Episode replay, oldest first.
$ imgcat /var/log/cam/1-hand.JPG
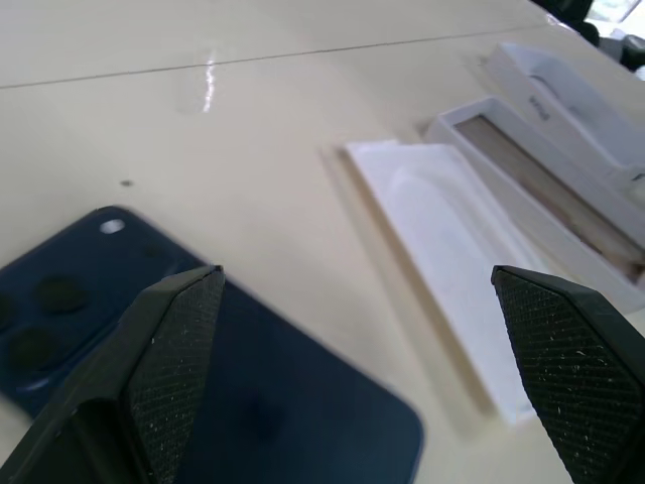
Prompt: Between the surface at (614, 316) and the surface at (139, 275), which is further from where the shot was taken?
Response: the surface at (139, 275)

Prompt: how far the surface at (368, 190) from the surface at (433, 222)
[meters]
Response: 0.042 m

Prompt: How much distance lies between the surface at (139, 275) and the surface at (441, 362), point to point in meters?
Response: 0.130 m

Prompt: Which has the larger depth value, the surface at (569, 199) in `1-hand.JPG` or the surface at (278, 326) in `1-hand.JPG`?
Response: the surface at (569, 199) in `1-hand.JPG`

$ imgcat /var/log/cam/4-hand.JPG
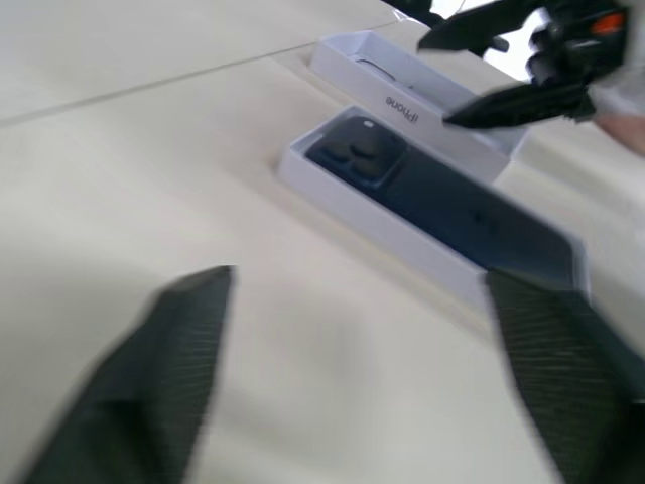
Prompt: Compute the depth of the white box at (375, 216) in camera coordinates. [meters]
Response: 0.186 m

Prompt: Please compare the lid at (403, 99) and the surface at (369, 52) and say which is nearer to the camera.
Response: the lid at (403, 99)

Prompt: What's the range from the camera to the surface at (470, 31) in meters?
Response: 0.262 m

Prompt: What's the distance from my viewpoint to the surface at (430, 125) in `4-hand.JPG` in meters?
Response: 0.293 m

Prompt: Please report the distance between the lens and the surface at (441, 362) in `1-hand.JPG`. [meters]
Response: 0.176 m

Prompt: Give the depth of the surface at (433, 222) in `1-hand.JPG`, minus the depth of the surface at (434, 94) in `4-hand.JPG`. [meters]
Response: -0.121 m

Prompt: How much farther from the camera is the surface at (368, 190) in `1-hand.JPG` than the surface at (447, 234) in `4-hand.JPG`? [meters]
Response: 0.044 m

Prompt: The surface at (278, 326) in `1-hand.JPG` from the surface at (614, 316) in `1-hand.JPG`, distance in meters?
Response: 0.106 m

